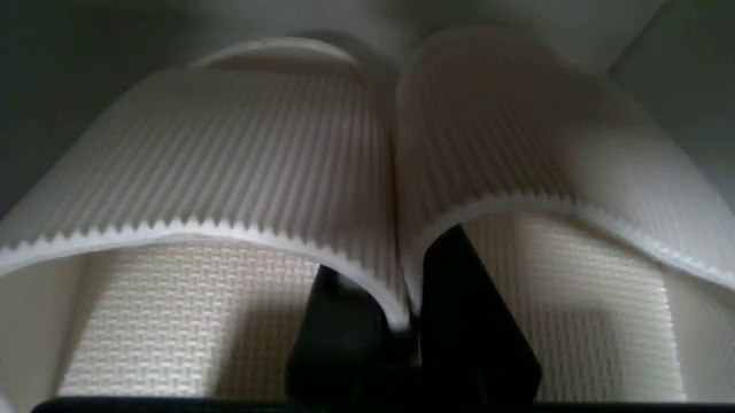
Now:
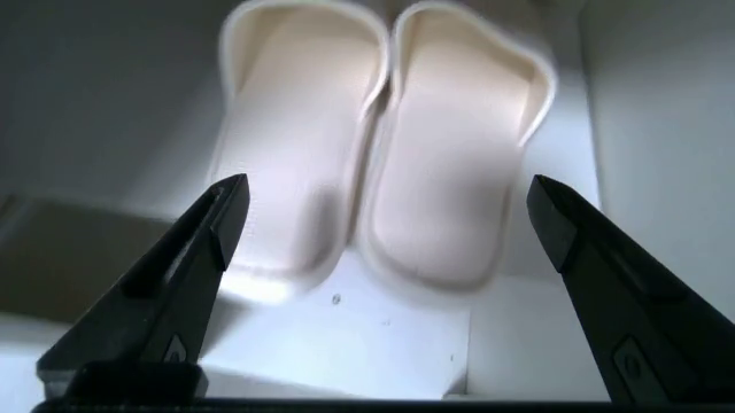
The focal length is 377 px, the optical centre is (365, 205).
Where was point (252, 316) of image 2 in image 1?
out of view
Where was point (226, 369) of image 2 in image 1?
out of view
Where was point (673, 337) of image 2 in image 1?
on the gripper
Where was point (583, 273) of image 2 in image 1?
on the gripper
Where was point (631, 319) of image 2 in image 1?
on the gripper
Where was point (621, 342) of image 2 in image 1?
on the gripper
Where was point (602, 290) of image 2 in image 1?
on the gripper
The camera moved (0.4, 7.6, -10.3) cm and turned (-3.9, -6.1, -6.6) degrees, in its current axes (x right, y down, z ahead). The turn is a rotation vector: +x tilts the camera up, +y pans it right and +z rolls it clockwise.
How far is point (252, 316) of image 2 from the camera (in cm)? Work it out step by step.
In image 1: out of view, so can't triangulate
Depth ≈ 35.0 cm
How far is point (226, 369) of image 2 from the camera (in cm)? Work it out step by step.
In image 1: out of view, so can't triangulate
Depth ≈ 33.4 cm
